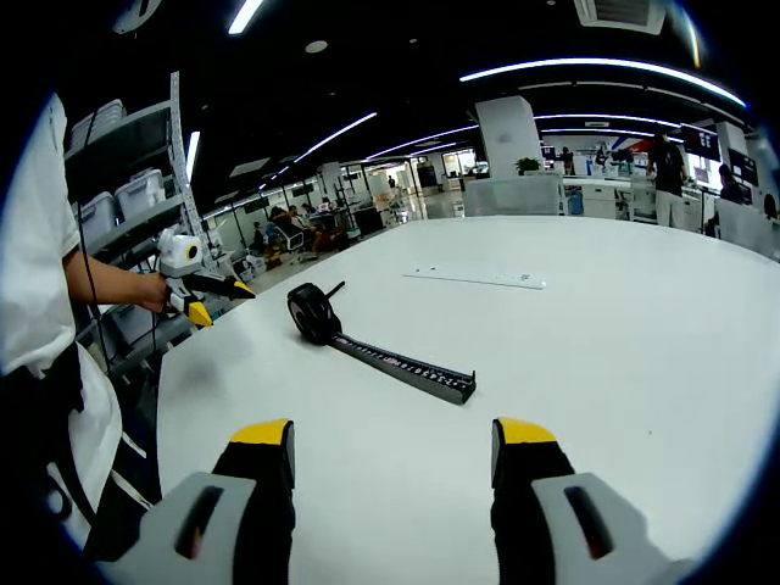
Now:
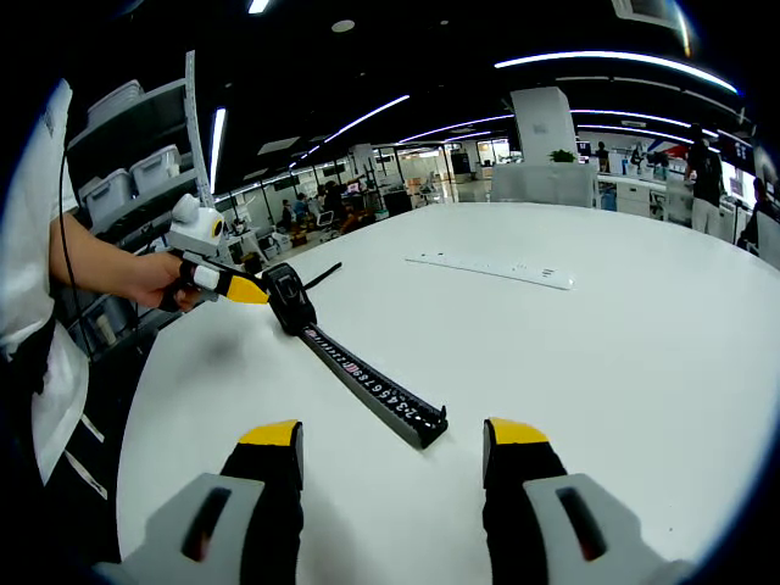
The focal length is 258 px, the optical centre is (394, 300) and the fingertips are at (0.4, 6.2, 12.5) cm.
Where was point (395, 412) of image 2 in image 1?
[439, 383]
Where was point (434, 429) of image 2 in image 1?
[468, 389]
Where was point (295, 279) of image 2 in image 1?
[322, 297]
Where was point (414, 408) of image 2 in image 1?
[451, 378]
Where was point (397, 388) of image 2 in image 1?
[433, 367]
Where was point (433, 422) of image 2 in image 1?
[467, 383]
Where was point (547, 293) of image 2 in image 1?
[527, 294]
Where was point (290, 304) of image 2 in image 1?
[321, 318]
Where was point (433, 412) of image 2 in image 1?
[465, 377]
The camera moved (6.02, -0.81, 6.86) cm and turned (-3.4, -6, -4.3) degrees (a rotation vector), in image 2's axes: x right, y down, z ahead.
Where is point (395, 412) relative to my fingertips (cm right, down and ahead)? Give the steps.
Match in image 1: (439, 383)
Lens distortion: small
Corrected for the turn = (439, 383) rotated by (3.4, 6, 4.3) degrees = (460, 372)
Shift in x = 460 - 395 = 65 px
Pixels from centre = 460 - 394 = 66 px
Depth = (focal length × move right - pixels from centre × move ahead) / shift = (258 × 6.02 - 66 × 6.86) / 65 = (1553.16 - 452.76) / 65 = 1100.4 / 65 = 16.9 cm
Right of the camera ≈ 0.1 cm
Down from the camera ≈ 7.8 cm
From the fingertips = (right, down, depth) - fingertips = (0.1, 7.8, 16.9) - (0.4, 6.2, 12.5) = (-0.3, 1.6, 4.4) cm
Would the fingertips close on that exact spot? no
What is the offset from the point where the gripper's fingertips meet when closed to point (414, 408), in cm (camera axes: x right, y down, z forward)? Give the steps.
Match in image 1: (451, 378)
Lens distortion: small
Corrected for the turn = (451, 378) rotated by (3.4, 6, 4.3) degrees = (473, 369)
Shift in x = 473 - 414 = 59 px
Pixels from centre = 473 - 394 = 79 px
Depth = (focal length × move right - pixels from centre × move ahead) / shift = (258 × 6.02 - 79 × 6.86) / 59 = (1553.16 - 541.94) / 59 = 1011.22 / 59 = 17.1 cm
Right of the camera ≈ 1.4 cm
Down from the camera ≈ 7.6 cm
From the fingertips = (right, down, depth) - fingertips = (1.4, 7.6, 17.1) - (0.4, 6.2, 12.5) = (1.0, 1.4, 4.6) cm
Would the fingertips close on that exact spot? no
